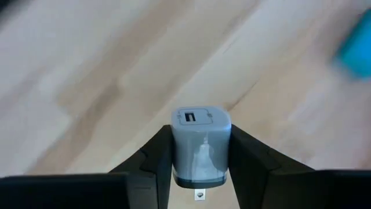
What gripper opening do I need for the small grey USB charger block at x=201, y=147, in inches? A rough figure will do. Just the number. 1
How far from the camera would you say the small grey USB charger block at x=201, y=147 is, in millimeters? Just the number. 90
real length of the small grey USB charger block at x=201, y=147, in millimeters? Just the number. 43
